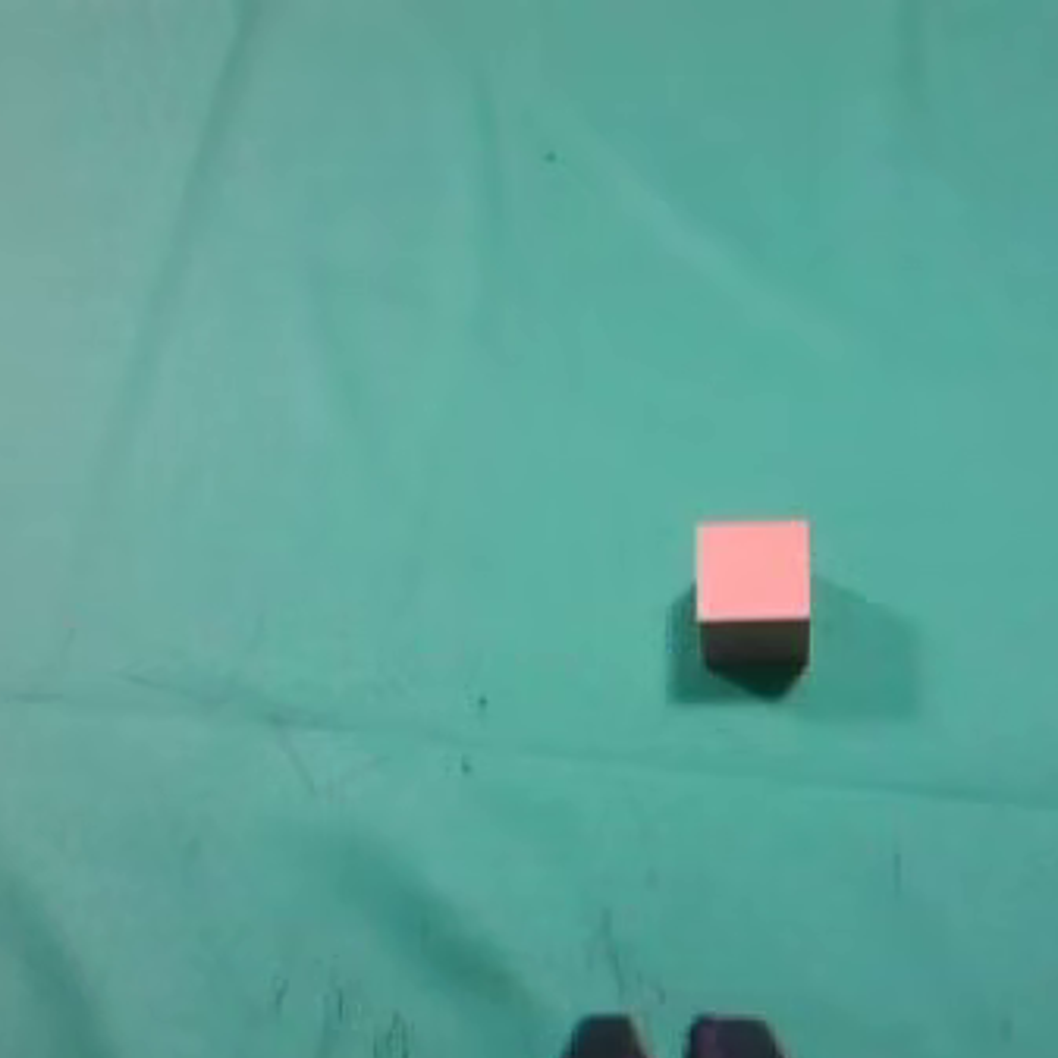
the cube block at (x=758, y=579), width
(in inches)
1.2 in
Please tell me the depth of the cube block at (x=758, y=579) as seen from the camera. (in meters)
0.423 m
